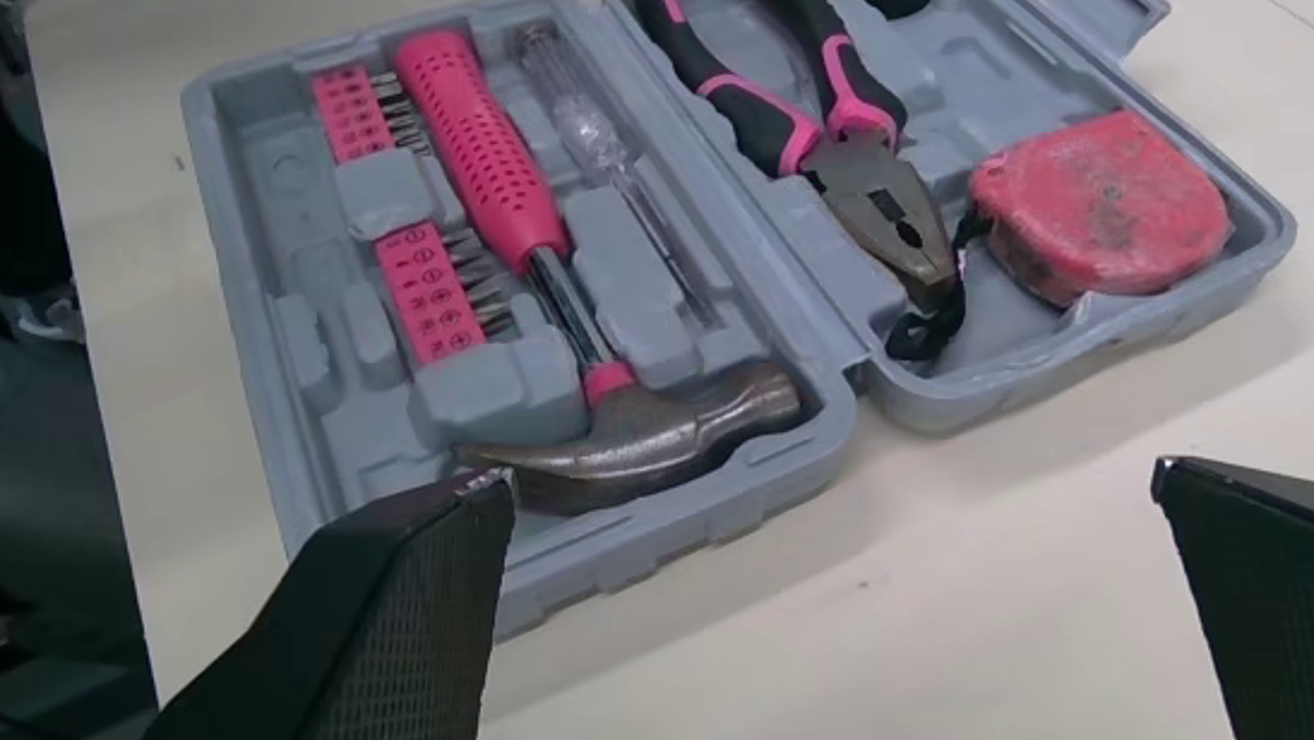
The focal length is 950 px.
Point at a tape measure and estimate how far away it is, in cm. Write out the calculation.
Pixel: (1101, 212)
Opposite edges: (993, 249), (1207, 177)
Size in the image = sqrt((1207 - 993)**2 + (249 - 177)**2) = 226 px
True size ~ 5.9 cm
Distance from the camera = focal length * true size / size in the image = 950 * 5.9 / 226 = 24.8 cm
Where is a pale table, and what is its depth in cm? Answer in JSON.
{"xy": [935, 738], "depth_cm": 18.1}
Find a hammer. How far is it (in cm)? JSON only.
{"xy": [508, 186], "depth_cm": 25.2}
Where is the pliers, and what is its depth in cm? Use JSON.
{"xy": [870, 193], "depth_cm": 25.5}
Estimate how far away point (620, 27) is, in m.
0.30
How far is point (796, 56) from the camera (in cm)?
30.2
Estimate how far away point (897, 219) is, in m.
0.25
